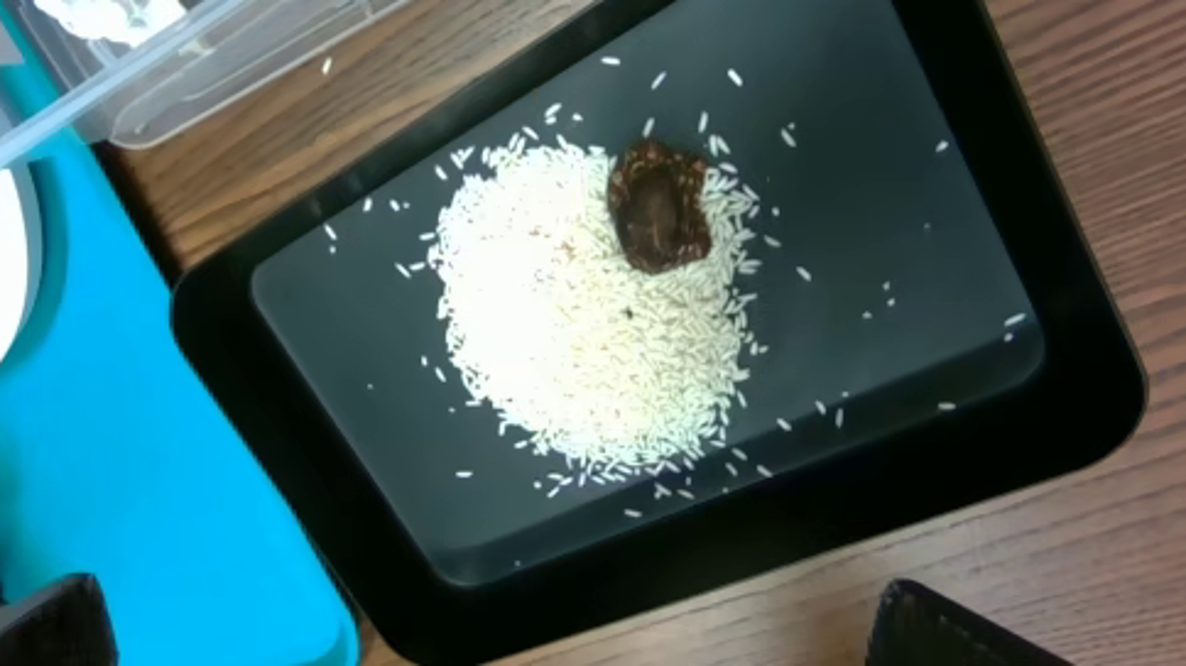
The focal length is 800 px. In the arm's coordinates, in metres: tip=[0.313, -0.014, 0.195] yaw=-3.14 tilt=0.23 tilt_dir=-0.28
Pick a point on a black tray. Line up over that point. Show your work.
Black tray: at (483, 566)
Spot straight below the gripper: (614, 233)
Error right in the picture ≈ -0.046 m
Error up in the picture ≈ -0.150 m
Picture right, in the arm's axes = (cos(yaw), sin(yaw)) = (cos(-3.14), sin(-3.14)) = (-1.000, -0.002)
Picture up, in the arm's axes = (-sin(yaw), cos(yaw)) = (0.002, -1.000)
Move = error right × picture right + error up × picture up = -0.046 × (-1.000, -0.002) + (-0.150) × (0.002, -1.000) = (0.046, 0.150) m
Target = tip + move = (0.313, -0.014) + (0.046, 0.150) = (0.359, 0.136) m
Length of the move = √(0.046² + 0.150²) = 0.157 m
Lined up already (within 0.02 m)? 0.157 ≥ 0.02, so no
